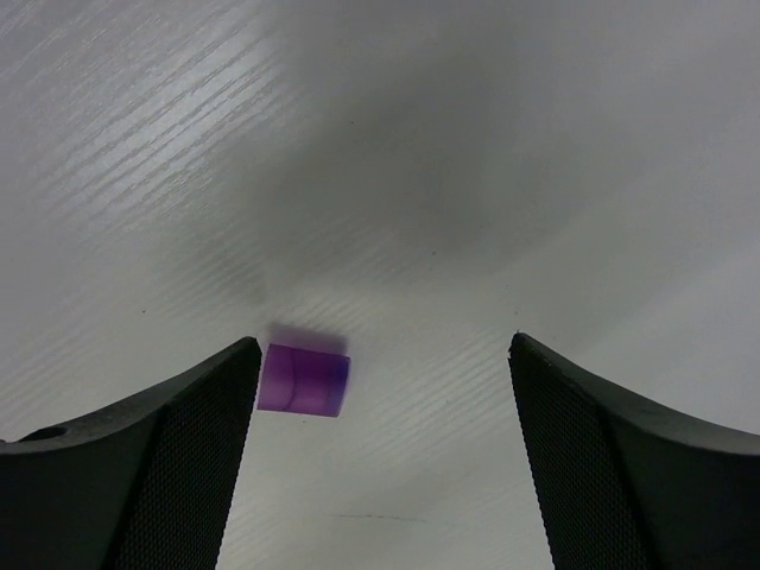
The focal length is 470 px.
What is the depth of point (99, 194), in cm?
14.4
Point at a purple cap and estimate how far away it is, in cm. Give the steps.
Position in the image: (302, 380)
Edges: (298, 413), (308, 351)
Size in the image = √((308 - 298)² + (413 - 351)²) = 63 px
Actual size ≈ 2.4 cm
Depth = focal length · actual size / size in the image = 470 · 2.4 / 63 = 17.9 cm
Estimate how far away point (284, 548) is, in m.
0.22
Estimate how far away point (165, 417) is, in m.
0.09
